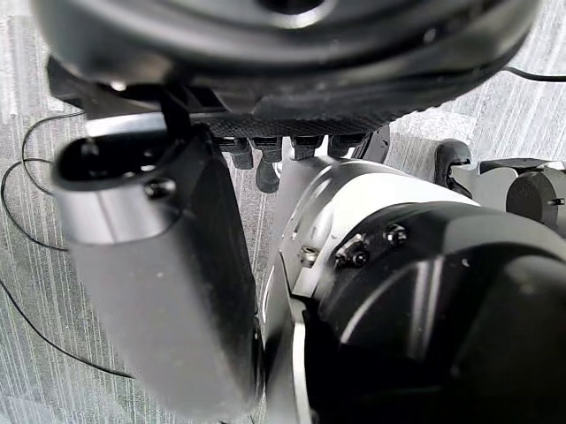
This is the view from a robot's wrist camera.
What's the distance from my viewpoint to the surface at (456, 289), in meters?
approx. 0.070 m

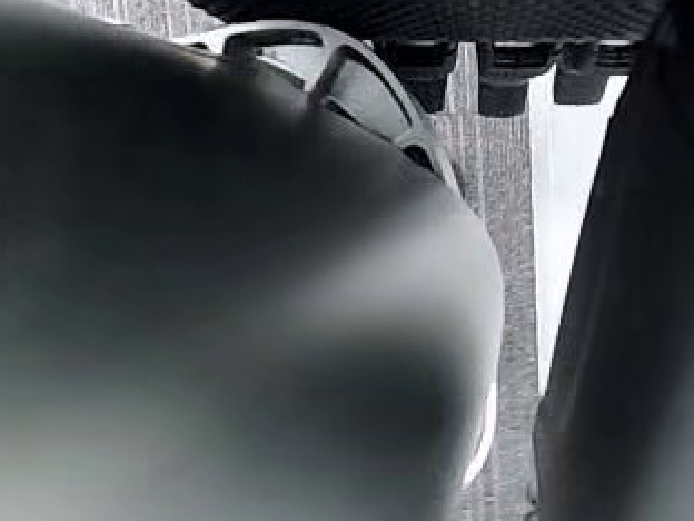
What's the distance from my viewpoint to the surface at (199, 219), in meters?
approx. 0.080 m

